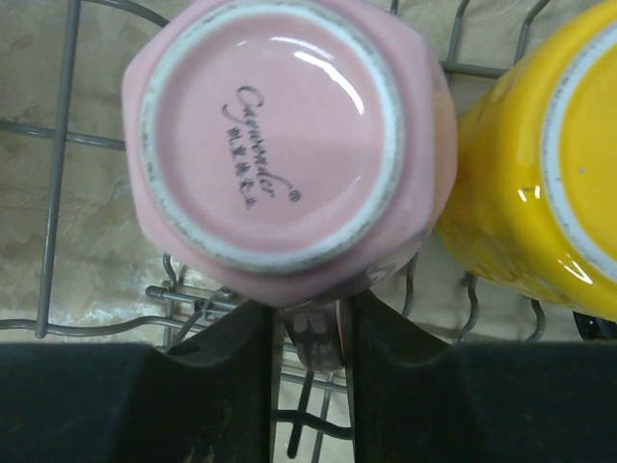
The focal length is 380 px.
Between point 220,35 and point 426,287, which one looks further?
point 426,287

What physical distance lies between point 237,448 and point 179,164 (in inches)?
2.15

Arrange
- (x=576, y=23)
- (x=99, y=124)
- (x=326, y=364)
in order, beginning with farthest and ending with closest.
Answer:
(x=99, y=124) > (x=326, y=364) > (x=576, y=23)

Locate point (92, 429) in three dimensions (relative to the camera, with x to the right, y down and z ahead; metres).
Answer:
(-0.018, 0.016, 0.030)

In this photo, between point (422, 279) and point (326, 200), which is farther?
point (422, 279)

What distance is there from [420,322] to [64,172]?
0.663 ft

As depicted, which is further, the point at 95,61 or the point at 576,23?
the point at 95,61

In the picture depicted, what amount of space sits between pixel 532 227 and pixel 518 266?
0.019 m

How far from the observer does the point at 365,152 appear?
6.6 cm

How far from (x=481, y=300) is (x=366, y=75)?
0.481 ft

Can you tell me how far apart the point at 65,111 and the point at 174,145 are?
17.2 cm

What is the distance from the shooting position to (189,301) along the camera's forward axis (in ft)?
0.636

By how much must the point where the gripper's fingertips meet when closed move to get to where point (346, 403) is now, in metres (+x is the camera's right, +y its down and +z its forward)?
(0.017, 0.069, 0.041)

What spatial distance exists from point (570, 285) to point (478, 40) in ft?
0.422

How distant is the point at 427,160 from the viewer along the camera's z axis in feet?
0.217

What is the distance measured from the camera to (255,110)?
0.068 meters

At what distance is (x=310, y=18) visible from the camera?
0.206 feet

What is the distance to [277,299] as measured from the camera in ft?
0.243

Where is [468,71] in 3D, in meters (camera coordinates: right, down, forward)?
(0.069, -0.074, 0.168)

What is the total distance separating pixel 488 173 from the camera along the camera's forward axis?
0.320 feet

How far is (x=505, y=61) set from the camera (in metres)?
0.168

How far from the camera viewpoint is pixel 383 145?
65mm

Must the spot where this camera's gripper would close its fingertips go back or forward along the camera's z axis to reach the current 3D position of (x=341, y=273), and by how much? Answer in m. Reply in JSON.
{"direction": "back", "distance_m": 0.079}

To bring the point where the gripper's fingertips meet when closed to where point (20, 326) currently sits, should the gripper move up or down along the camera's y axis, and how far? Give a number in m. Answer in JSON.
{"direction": "down", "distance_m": 0.035}

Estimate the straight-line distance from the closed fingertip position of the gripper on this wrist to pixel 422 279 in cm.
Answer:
6.1

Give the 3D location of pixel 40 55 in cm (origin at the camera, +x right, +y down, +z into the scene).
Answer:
(-14.5, -9.5, 19.7)

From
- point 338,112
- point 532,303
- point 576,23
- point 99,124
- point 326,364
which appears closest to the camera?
point 338,112
